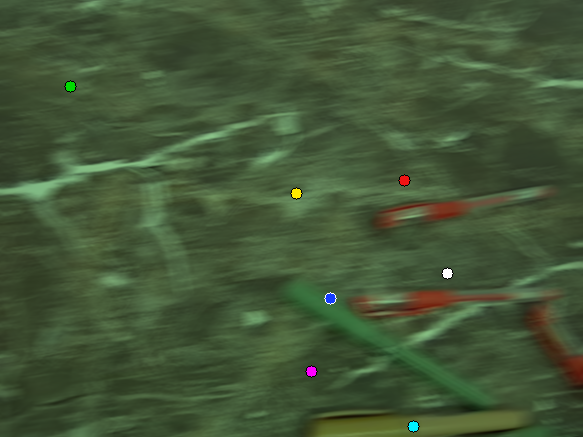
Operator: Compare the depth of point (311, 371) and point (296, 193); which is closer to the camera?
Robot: point (311, 371)
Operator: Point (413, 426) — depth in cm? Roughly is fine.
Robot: around 29 cm
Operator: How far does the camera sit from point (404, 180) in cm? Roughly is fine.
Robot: around 40 cm
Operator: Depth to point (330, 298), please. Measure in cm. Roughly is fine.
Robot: around 32 cm
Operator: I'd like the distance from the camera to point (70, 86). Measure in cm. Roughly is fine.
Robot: around 34 cm
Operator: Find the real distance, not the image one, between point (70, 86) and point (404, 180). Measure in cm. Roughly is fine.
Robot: around 24 cm
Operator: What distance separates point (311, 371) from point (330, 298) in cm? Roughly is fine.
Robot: around 4 cm
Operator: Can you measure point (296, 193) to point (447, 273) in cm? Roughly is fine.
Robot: around 11 cm
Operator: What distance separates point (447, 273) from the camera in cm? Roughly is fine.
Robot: around 37 cm
